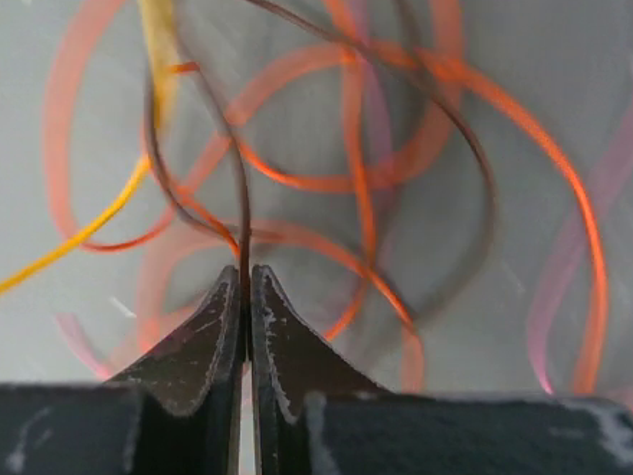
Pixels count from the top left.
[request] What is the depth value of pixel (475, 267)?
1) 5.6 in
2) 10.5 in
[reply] 1) 5.6 in
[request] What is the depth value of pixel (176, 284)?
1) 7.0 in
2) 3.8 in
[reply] 1) 7.0 in
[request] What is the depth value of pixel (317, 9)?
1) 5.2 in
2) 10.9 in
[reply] 1) 5.2 in
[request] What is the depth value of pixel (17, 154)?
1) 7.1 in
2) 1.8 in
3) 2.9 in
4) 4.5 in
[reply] 1) 7.1 in
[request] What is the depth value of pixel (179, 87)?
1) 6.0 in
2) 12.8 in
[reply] 1) 6.0 in
